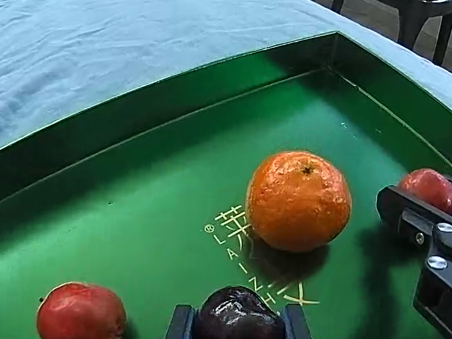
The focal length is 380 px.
Turn the image a quarter turn anticlockwise: which of the orange at [298, 200] or the small red fruit at [80, 321] is then nearer the right-hand edge? Format: JSON
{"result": "the small red fruit"}
If you packed items into a bag while scanning the picture left to right, would the small red fruit at [80, 321] go in after the orange at [298, 200]? Format: JSON
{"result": "no"}
If the orange at [298, 200] drifted to the left in the image and the small red fruit at [80, 321] didn't move, would the two get closer horizontally? Format: JSON
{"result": "yes"}
With y measured upward from the image's bottom edge, which of the small red fruit at [80, 321] or the orange at [298, 200] comes first when sorting by y ascending? Format: JSON
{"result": "the small red fruit"}
